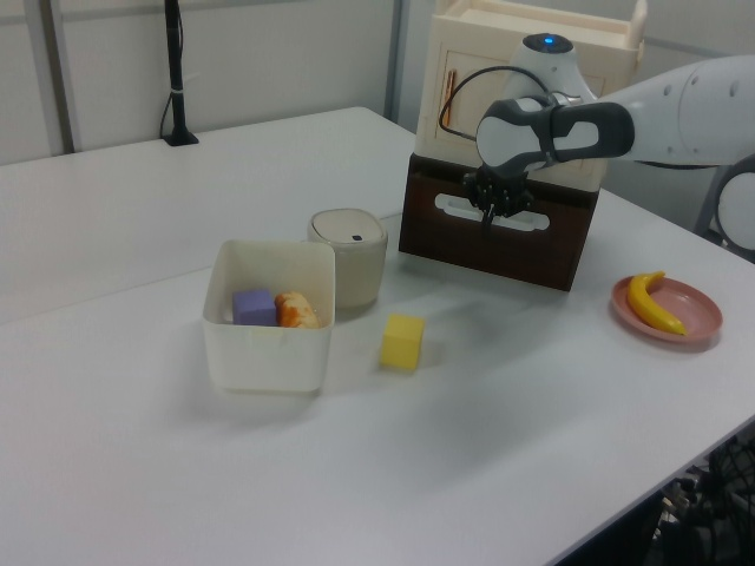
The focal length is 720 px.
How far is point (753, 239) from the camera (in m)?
0.62
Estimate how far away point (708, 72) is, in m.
0.71
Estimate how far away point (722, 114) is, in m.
0.69
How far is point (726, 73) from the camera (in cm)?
69.2
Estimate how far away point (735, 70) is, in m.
0.69
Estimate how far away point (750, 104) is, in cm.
66.2
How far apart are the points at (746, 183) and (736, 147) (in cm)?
9.5
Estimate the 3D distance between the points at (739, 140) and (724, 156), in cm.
3.0
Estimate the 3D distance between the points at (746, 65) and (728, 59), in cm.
3.4
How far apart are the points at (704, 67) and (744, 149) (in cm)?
9.8
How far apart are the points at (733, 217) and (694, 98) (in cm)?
15.2
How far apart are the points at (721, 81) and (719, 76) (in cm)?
1.0
